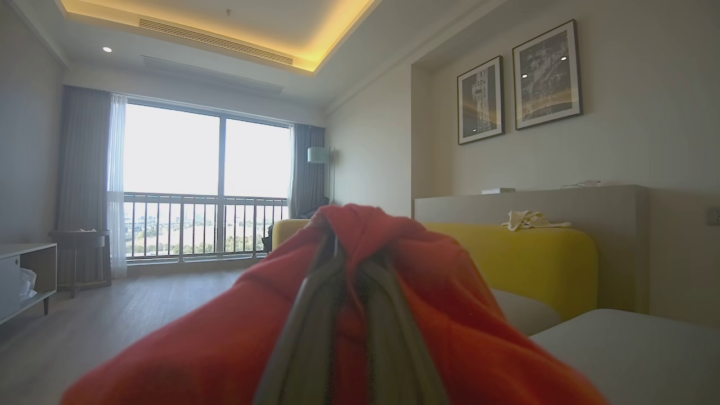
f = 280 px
The depth gap between the point at column 613, row 84 and the farther point at column 368, row 111 is 1.70 meters.
The camera is separated from the point at column 493, row 144 by 2.09 meters.
Comparing the point at column 201, row 68 with the point at column 568, row 115, the object at greater depth is the point at column 201, row 68.
From the viewpoint of this photo, the point at column 201, row 238 is 3.35 meters away.
